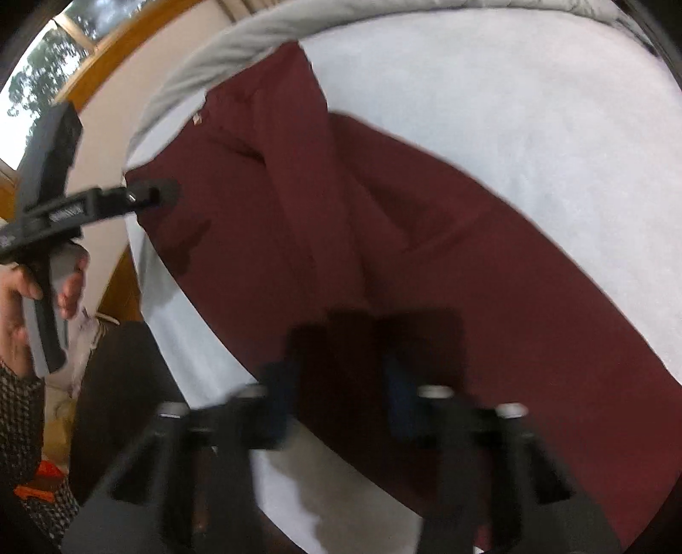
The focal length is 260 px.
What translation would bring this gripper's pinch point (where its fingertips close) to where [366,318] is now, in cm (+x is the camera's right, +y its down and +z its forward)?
(1.2, -1.8, 0.9)

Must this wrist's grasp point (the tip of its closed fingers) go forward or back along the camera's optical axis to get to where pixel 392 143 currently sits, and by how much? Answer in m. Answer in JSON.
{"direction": "forward", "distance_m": 0.050}

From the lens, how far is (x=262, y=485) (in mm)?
147

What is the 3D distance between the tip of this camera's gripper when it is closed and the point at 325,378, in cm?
2.2

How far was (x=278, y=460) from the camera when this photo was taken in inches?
5.88

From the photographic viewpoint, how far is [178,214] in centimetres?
23.8

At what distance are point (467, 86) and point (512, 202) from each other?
16.9 cm

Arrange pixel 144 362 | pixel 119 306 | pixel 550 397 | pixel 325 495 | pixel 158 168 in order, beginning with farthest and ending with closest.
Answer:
pixel 119 306, pixel 158 168, pixel 144 362, pixel 325 495, pixel 550 397

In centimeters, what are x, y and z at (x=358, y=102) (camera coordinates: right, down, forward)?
(1.9, -20.1, 24.0)

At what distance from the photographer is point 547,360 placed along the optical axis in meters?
0.101

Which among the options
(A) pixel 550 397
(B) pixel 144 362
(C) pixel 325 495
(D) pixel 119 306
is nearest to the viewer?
(A) pixel 550 397

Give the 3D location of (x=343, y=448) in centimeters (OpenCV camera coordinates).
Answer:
(0.1, 8.8, 12.0)

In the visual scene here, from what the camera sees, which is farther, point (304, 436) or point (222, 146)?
point (222, 146)

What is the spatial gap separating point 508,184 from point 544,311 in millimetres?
103

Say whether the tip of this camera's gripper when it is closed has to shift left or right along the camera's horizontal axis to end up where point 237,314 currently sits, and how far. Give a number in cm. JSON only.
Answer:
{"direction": "left", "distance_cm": 7.4}

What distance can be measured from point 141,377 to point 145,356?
0.083 feet

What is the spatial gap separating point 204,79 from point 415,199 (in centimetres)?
62.5

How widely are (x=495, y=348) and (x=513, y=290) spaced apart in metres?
0.033

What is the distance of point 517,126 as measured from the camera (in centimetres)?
17.1

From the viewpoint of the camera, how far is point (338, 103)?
0.818 feet

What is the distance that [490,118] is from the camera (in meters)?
0.182

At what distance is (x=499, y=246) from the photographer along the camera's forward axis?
0.128 metres

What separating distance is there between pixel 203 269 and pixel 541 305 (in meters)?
0.240

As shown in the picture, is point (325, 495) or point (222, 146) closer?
point (325, 495)

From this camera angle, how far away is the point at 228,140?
0.250 metres

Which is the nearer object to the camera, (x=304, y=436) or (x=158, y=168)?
(x=304, y=436)

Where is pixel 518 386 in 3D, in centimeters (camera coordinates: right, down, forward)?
(8.9, 5.2, 10.3)
